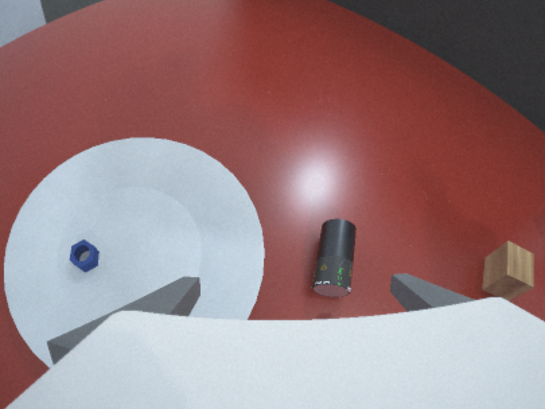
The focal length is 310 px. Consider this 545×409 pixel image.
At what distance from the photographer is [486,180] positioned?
295mm

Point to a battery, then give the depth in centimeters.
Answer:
(335, 258), 20.1 centimeters

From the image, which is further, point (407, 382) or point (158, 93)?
point (158, 93)

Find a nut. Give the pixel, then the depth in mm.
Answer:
[78, 253], 196 mm

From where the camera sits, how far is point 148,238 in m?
0.216

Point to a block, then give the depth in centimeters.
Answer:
(509, 271), 19.6 centimeters

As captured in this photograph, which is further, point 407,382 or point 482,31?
point 482,31

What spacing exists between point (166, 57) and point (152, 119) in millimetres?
121

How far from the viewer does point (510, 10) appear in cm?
31.4

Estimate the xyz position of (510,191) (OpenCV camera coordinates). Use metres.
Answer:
(0.278, -0.007, 0.291)

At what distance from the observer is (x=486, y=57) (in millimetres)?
395

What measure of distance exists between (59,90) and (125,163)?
0.178m

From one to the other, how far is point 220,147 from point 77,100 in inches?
7.34

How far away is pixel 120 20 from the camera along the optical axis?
0.404m

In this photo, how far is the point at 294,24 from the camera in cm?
43.6

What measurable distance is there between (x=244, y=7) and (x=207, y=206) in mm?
409

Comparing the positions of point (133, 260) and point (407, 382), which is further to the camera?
point (133, 260)

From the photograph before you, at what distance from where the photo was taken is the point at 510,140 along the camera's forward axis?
347 mm

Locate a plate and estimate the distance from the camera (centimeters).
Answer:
(136, 236), 21.5 centimeters

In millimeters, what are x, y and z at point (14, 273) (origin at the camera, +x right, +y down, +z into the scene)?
(-187, 56, 170)

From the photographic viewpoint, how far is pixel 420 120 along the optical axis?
0.336 metres
